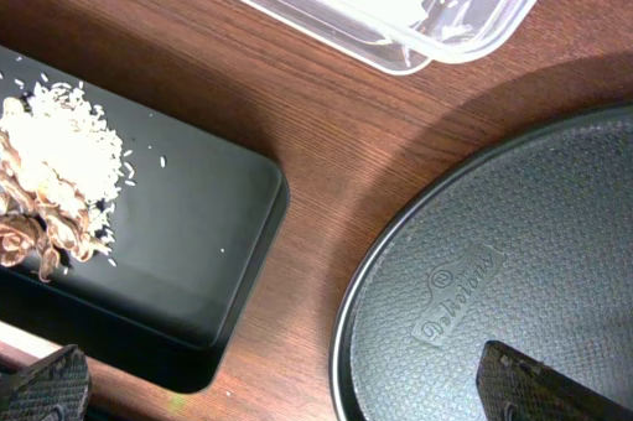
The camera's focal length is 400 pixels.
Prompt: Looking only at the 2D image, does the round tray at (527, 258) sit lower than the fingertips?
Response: No.

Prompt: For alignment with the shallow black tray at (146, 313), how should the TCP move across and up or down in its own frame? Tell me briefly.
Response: Go 11.1 cm left and 13.1 cm down.

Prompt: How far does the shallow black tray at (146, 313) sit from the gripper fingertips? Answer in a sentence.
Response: The shallow black tray at (146, 313) is located 25.1 cm from the end effector's fingertips.

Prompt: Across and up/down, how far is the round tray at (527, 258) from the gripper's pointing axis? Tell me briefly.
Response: Shift 16.1 cm right and 6.6 cm down.

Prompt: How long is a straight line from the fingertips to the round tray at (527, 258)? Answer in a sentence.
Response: From the end effector fingertips to the round tray at (527, 258) it is 23.6 cm.

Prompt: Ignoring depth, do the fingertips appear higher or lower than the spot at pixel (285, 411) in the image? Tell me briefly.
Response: The fingertips are higher in the image.

